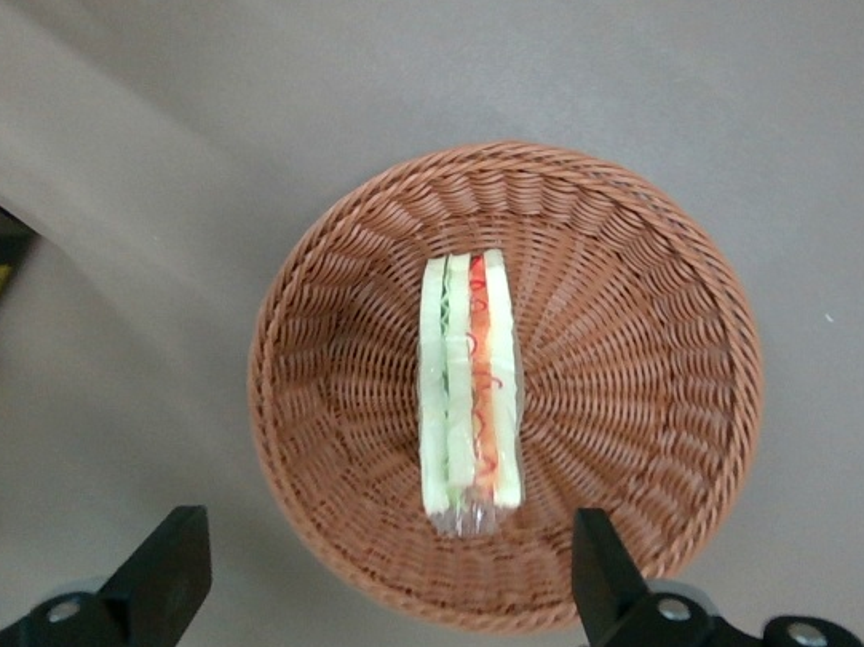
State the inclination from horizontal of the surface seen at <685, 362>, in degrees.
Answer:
approx. 59 degrees
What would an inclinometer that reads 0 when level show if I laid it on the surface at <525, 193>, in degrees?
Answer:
approx. 59 degrees
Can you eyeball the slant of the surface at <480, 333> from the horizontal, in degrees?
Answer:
approx. 42 degrees
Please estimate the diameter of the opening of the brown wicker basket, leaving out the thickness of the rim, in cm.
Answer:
approx. 27.3cm
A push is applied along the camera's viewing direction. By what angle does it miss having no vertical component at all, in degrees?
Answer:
approx. 78 degrees
